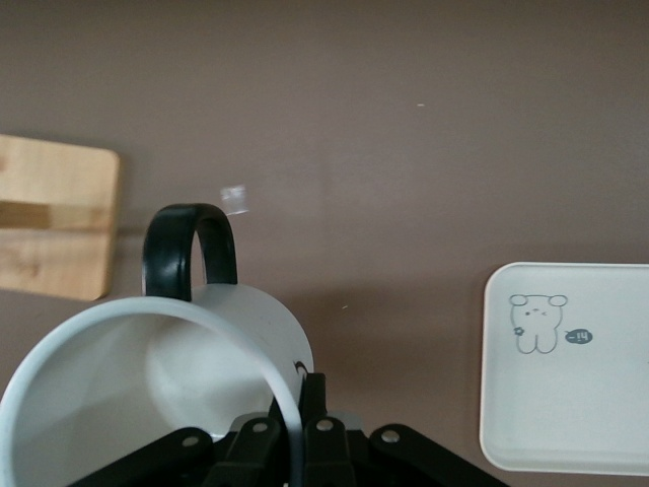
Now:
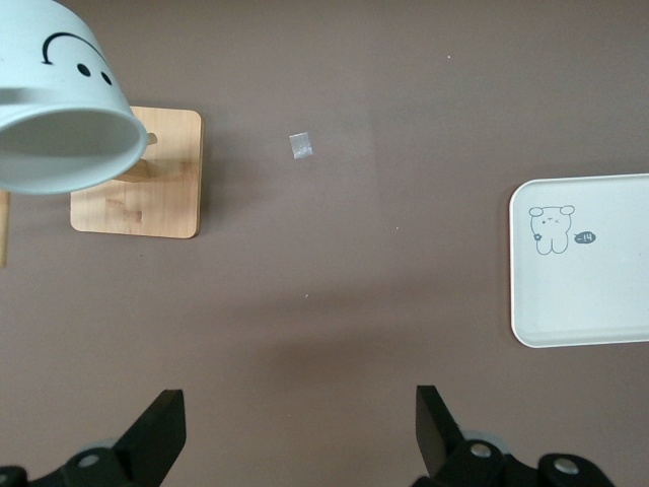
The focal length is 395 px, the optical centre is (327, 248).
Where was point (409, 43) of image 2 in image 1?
[374, 85]
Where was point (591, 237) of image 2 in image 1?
[587, 337]
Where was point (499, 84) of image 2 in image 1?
[481, 142]
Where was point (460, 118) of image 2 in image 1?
[431, 179]
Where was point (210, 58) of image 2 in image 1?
[135, 89]
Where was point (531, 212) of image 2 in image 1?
[513, 300]
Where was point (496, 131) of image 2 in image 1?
[474, 198]
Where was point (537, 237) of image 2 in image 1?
[519, 332]
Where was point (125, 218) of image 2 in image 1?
[19, 271]
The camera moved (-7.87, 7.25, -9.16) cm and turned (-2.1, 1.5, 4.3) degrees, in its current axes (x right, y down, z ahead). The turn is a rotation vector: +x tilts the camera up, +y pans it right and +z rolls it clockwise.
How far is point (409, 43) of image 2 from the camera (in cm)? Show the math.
In image 1: (374, 85)
Lens distortion: small
Without the rotation = (374, 85) rotated by (2.1, -1.5, -4.3) degrees = (351, 65)
Parallax in x = 351 - 409 = -58 px
Pixels from centre = 351 - 327 = 24 px
Depth = (focal length * move right - pixels from centre * move ahead) / parallax = (395 * (-7.87) - 24 * (-9.16)) / (-58) = (-3108.65 - (-219.84)) / (-58) = -2888.81 / (-58) = 49.8 cm
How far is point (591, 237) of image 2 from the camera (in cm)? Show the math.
In image 1: (587, 337)
Lens distortion: small
Without the rotation = (587, 337) rotated by (2.1, -1.5, -4.3) degrees = (576, 302)
Parallax in y = 302 - 237 = 65 px
Pixels from centre = 302 - 248 = 54 px
Depth = (focal length * move down - pixels from centre * move ahead) / parallax = (395 * 7.25 - 54 * (-9.16)) / 65 = (2863.75 - (-494.64)) / 65 = 3358.39 / 65 = 51.7 cm
